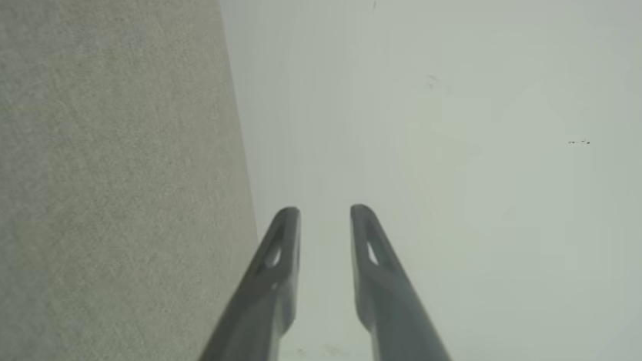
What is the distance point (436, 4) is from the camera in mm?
512

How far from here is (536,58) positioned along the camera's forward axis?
53.7cm

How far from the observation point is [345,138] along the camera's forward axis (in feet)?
2.06

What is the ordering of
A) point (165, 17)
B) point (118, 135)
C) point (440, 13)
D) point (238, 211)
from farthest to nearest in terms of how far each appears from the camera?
point (440, 13)
point (238, 211)
point (165, 17)
point (118, 135)

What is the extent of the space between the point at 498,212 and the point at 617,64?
301mm

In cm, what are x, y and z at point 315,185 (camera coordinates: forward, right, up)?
(67.9, -1.0, -0.9)

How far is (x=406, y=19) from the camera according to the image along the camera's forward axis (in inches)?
20.73

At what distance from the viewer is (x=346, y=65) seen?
56.6cm

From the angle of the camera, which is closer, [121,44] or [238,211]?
[121,44]

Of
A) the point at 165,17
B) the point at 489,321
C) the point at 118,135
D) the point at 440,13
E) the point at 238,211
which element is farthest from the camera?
the point at 489,321

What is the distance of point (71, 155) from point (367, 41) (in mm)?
455

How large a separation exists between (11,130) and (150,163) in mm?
98

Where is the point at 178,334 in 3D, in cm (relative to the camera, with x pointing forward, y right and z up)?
(27.4, -10.4, -11.3)

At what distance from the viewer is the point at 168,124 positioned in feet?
0.87

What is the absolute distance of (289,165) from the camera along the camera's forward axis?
0.66 metres

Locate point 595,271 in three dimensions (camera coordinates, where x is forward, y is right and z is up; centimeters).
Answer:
(73.7, 57.0, -18.9)

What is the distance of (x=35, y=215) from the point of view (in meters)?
0.15

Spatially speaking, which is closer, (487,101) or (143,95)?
(143,95)

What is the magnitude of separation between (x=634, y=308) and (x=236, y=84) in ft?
2.97

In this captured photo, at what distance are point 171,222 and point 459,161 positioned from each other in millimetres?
505

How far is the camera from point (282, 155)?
25.64 inches

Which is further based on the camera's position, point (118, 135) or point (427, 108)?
point (427, 108)

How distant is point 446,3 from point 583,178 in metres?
0.39
